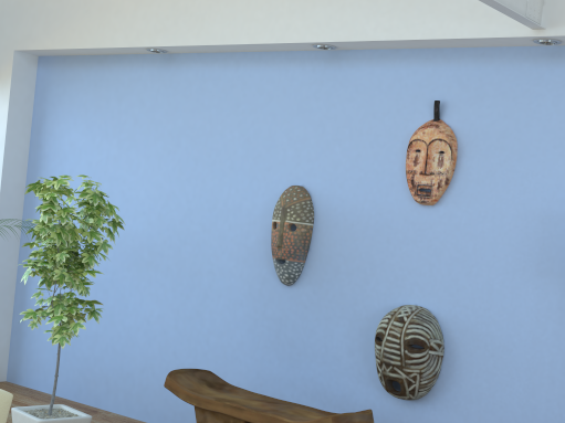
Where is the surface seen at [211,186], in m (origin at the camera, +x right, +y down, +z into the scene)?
(-0.40, -0.14, 5.61)

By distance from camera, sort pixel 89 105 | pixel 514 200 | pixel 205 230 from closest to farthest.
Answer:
pixel 514 200 < pixel 205 230 < pixel 89 105

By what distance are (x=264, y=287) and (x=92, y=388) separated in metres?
1.49

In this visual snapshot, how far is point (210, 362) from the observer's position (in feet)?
18.1

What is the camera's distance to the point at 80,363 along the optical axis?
6.17 meters

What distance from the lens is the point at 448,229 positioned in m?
4.70

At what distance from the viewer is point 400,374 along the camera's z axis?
182 inches

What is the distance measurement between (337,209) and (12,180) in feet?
8.28

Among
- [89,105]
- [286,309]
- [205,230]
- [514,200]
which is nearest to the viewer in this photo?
[514,200]

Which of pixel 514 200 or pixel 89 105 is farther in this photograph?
pixel 89 105

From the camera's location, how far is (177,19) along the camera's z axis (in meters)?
5.57

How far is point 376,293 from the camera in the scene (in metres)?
4.91

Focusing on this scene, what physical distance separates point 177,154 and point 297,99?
2.95 feet

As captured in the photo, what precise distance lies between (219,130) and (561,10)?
211 cm

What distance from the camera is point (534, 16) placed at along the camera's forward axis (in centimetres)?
421

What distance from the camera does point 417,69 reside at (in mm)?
4857

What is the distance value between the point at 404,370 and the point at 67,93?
3061mm

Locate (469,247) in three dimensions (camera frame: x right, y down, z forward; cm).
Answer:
(88, 17, 463)

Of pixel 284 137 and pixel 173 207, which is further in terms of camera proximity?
pixel 173 207

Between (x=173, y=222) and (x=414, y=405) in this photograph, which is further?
(x=173, y=222)

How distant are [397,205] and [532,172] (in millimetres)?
713

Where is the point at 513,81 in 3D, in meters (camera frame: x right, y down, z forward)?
(1.07, -0.60, 4.55)

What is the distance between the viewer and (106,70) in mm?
6187
